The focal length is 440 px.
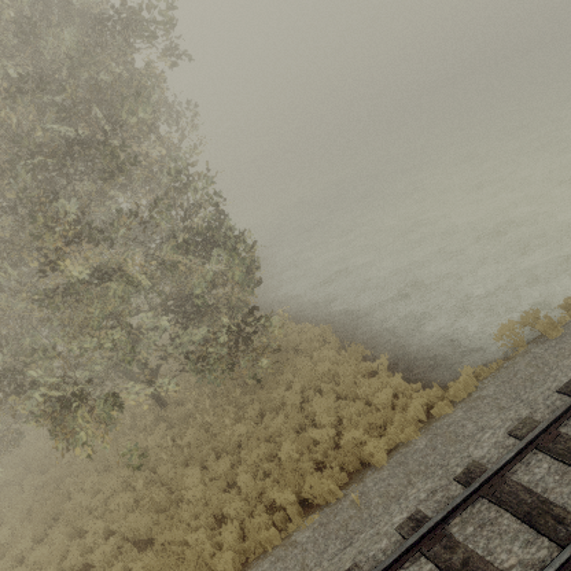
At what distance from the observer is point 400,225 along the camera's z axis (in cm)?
2504

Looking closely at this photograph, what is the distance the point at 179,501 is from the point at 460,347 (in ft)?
28.3

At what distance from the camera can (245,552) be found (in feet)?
28.4

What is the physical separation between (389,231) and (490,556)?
19833 millimetres

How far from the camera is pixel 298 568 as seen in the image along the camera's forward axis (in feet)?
24.5

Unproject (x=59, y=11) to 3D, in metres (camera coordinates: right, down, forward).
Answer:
(-5.43, -6.48, 10.47)

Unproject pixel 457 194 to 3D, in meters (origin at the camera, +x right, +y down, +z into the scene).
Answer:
(9.53, -5.00, 26.25)

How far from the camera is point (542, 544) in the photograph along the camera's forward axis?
639 centimetres

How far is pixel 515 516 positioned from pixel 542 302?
26.7ft

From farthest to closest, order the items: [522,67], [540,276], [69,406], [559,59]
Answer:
[522,67] → [559,59] → [540,276] → [69,406]

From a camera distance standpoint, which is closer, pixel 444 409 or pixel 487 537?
pixel 487 537

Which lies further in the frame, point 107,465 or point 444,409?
point 107,465

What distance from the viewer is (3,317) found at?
10668 millimetres

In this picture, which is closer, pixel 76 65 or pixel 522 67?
pixel 76 65

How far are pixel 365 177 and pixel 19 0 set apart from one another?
3459cm

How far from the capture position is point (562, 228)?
1750cm

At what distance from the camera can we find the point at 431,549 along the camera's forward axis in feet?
22.3

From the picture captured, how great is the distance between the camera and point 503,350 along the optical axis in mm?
11841

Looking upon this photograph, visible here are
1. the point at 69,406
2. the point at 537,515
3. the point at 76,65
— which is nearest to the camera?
the point at 537,515

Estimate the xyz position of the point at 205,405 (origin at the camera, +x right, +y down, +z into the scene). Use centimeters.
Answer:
(-266, 394, 1385)

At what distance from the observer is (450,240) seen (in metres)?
20.3

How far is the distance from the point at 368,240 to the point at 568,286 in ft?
39.0
